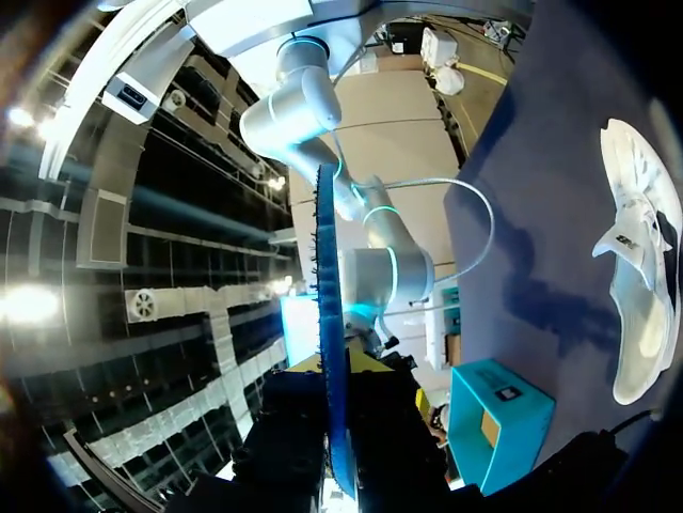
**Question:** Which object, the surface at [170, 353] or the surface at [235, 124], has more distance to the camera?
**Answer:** the surface at [235, 124]

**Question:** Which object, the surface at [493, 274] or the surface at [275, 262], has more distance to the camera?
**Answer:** the surface at [275, 262]

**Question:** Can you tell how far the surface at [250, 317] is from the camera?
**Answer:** 5.55 m

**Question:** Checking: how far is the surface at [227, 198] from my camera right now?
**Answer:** 5.14 m

